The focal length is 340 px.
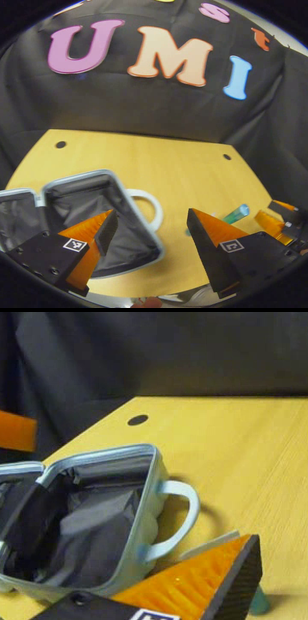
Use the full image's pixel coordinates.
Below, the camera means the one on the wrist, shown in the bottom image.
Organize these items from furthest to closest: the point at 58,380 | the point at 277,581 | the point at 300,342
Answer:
the point at 58,380
the point at 300,342
the point at 277,581

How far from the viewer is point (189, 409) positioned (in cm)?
79.3

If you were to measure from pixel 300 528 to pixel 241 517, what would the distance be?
0.085m

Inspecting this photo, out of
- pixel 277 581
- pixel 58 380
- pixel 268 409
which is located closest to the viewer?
pixel 277 581

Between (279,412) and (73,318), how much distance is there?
0.678 metres

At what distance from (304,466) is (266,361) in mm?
310

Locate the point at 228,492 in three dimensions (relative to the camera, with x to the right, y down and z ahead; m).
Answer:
(0.111, 0.045, 0.499)

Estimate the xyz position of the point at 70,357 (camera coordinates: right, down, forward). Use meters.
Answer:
(-0.291, -0.341, 0.988)

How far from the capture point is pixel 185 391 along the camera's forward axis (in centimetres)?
82.9

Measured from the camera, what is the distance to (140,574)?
1.275 feet

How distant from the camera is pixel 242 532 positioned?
42.2cm

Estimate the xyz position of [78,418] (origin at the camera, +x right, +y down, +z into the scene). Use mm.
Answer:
(-269, -159, 1131)

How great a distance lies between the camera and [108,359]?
919mm

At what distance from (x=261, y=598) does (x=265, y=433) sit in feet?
1.245

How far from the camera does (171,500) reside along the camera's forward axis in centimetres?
53.6

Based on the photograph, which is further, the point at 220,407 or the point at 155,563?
the point at 220,407

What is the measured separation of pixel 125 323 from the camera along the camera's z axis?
0.803 meters

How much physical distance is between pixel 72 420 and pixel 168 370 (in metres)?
0.474

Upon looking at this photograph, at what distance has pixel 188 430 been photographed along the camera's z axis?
707 millimetres

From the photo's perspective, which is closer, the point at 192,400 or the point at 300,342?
the point at 300,342

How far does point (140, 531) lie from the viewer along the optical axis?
16.32 inches

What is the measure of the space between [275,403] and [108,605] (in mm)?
671
